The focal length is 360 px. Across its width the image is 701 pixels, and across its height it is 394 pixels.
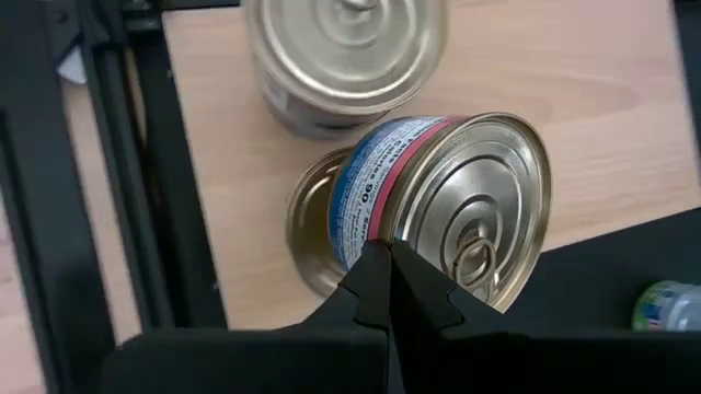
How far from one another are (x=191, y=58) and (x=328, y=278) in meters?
0.153

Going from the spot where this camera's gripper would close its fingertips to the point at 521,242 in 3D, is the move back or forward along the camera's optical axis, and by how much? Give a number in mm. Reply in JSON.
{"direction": "forward", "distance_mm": 29}

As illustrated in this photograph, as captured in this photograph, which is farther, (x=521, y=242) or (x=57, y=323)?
(x=57, y=323)

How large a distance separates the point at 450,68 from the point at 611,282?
0.262 metres

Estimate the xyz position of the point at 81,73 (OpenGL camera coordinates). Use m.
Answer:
(-0.164, 0.076, -0.212)

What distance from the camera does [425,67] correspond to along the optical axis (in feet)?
0.514

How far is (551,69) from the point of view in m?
0.269

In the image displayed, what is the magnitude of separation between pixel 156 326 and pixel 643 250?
42.7 centimetres

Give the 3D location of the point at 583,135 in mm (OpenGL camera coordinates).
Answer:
(180, 51, -276)

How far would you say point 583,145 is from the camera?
0.903 feet

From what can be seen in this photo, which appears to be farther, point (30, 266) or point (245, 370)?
point (30, 266)

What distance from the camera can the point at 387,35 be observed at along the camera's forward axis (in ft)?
0.493

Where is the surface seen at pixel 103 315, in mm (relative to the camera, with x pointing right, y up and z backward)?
(-146, -67, -205)

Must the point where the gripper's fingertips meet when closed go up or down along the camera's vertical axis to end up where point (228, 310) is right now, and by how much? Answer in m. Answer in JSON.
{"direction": "down", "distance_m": 0.045}

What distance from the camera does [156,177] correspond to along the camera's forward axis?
21.7 centimetres

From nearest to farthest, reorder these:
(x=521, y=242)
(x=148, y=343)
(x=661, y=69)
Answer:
(x=148, y=343)
(x=521, y=242)
(x=661, y=69)

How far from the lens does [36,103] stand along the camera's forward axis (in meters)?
0.202

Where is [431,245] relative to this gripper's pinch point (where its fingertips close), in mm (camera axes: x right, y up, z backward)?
(15, 4, -7)

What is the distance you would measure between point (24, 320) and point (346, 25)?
9.19 inches

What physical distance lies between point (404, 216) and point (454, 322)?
0.052 metres

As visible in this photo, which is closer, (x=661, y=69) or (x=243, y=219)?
(x=243, y=219)

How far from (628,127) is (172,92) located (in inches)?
13.54

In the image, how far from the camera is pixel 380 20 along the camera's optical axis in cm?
14.9

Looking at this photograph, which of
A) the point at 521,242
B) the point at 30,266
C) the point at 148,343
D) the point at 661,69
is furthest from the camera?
the point at 661,69

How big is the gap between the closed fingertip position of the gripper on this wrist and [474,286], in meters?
0.042

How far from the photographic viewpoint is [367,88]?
0.492ft

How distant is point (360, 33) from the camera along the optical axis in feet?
0.484
